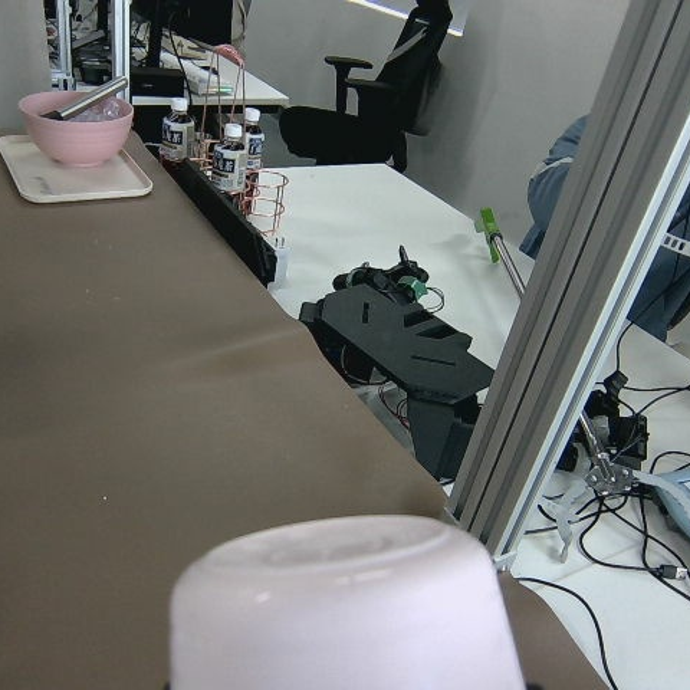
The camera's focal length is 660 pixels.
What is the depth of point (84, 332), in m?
0.793
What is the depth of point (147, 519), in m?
0.573
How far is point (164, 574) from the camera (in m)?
0.530
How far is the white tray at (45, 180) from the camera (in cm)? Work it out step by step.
Real size ≈ 22.4 cm
Edges: (9, 168), (140, 168)
Size in the image = 140 − 9 = 131 px
Depth = focal length × real size / size in the image = 660 × 22.4 / 131 = 112.9 cm
